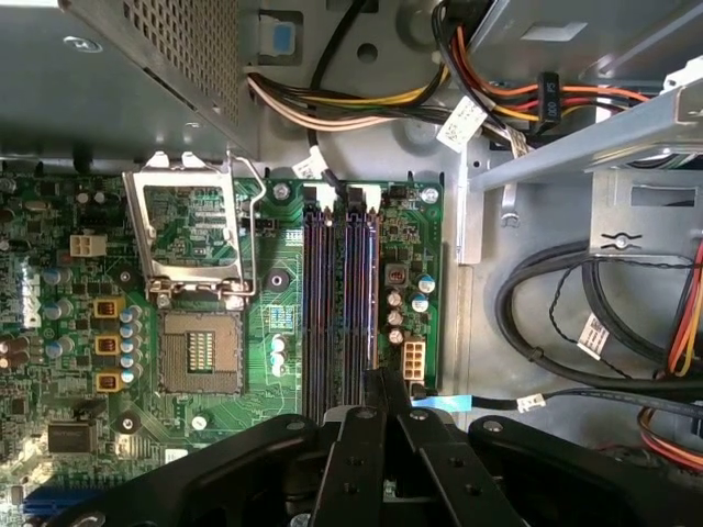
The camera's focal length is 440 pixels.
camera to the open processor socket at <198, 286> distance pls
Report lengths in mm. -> About 207 millimeters.
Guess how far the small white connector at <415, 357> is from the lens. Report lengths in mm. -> It's about 211 millimeters away.
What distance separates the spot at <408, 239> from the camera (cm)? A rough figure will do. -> Maybe 21 centimeters.
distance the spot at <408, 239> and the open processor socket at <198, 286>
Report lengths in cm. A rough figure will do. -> Around 10 centimeters.
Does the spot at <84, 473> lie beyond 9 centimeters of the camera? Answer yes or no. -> Yes.
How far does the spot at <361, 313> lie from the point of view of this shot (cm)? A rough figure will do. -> Looks like 21 centimeters.
